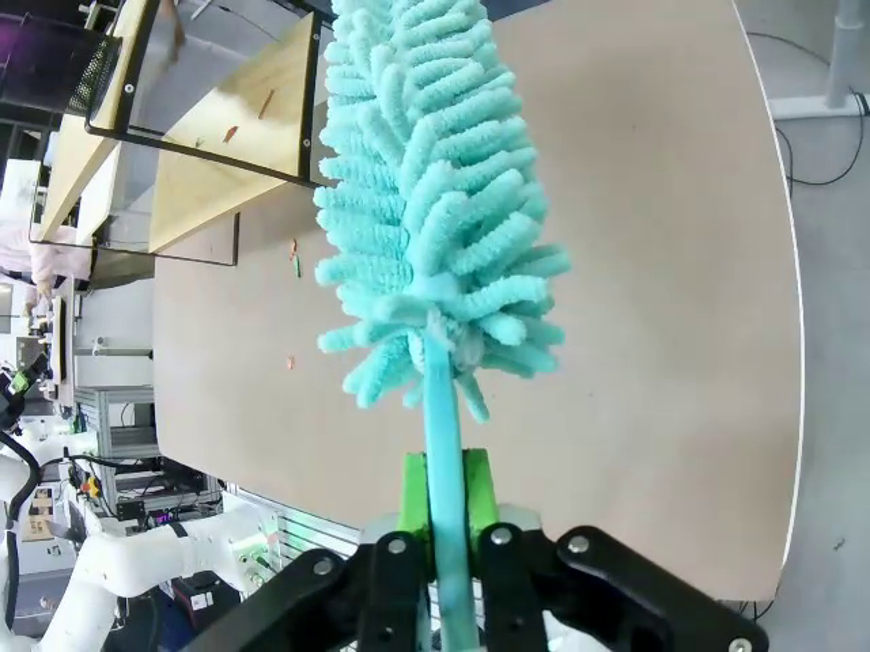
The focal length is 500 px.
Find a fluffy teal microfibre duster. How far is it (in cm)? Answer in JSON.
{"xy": [432, 213], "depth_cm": 12.9}
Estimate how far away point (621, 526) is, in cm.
43.0
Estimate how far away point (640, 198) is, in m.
0.42
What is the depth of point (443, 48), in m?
0.14
